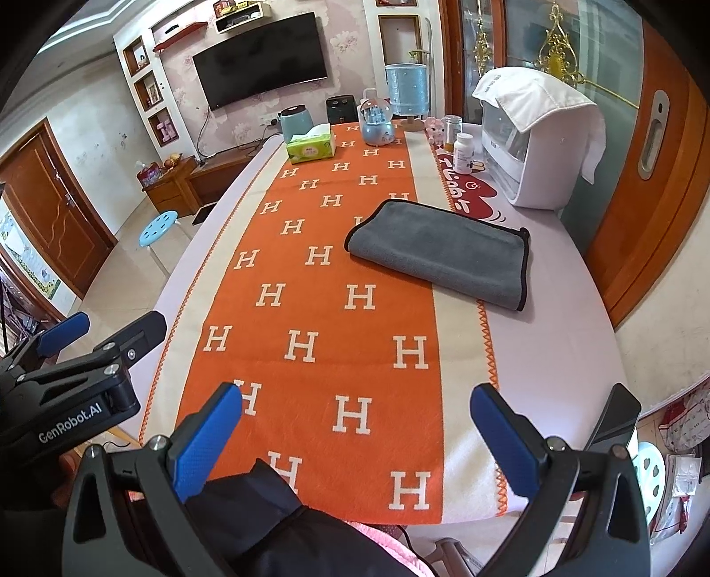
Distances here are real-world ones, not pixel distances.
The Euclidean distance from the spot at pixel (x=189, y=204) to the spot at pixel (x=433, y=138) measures 237.7 cm.
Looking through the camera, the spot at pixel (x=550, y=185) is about 41.5 cm away.
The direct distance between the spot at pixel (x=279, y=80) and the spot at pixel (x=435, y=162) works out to 193.6 cm.
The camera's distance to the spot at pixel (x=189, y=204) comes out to 213.9 cm.
